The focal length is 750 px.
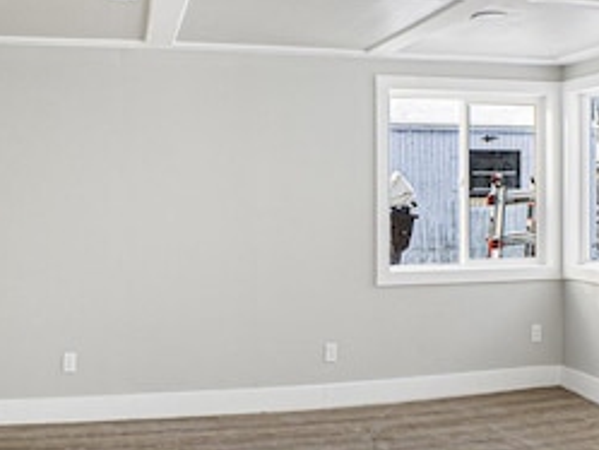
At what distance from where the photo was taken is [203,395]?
4.89m

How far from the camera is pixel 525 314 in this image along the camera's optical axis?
17.9 feet

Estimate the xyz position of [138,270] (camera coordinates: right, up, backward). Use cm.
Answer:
(-103, -29, -481)

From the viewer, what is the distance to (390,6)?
373 centimetres

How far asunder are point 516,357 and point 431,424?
1105mm

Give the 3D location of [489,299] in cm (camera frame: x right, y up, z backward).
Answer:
(136, -53, -538)

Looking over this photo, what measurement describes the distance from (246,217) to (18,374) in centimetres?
172

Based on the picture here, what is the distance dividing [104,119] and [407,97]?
6.91ft

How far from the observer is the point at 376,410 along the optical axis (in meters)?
4.99

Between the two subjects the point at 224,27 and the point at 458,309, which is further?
the point at 458,309

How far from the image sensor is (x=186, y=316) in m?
4.87

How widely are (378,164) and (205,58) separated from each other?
1.37 m

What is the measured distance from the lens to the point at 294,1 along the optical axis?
142 inches

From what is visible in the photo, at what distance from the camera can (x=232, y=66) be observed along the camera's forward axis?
4.88 metres

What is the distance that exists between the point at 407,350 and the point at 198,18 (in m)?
2.67

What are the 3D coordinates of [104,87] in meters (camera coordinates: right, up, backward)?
(-1.24, 0.87, -4.70)

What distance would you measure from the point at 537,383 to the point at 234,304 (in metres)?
2.31

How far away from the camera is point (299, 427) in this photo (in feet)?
15.2

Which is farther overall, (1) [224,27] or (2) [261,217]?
(2) [261,217]

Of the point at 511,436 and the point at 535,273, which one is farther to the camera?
the point at 535,273

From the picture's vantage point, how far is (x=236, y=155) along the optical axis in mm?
4909
